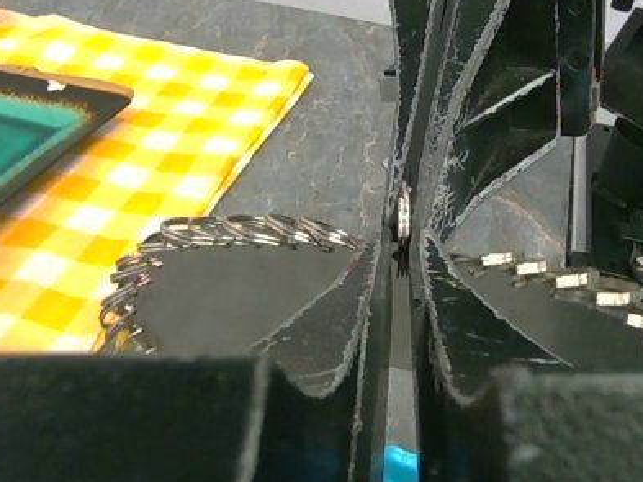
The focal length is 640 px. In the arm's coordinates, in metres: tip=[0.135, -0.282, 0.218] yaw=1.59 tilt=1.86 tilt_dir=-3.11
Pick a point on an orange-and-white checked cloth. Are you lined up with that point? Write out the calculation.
Orange-and-white checked cloth: at (23, 283)
Where the gripper would land if lowered vertically: below the picture
Gap right in the picture ≈ -0.218 m
Gap up in the picture ≈ 0.164 m
Picture right, in the arm's axes = (cos(yaw), sin(yaw)) = (cos(1.59), sin(1.59)) = (-0.019, 1.000)
Picture up, in the arm's axes = (-sin(yaw), cos(yaw)) = (-1.000, -0.019)
Move = gap right × picture right + gap up × picture up = -0.218 × (-0.019, 1.000) + 0.164 × (-1.000, -0.019) = (-0.160, -0.221) m
Goal = tip + move = (0.135, -0.282) + (-0.160, -0.221) = (-0.025, -0.503) m
Distance to move = √((-0.160)² + (-0.221)²) = 0.273 m
Lined up (within 0.02 m)? 0.273 ≥ 0.02, so no
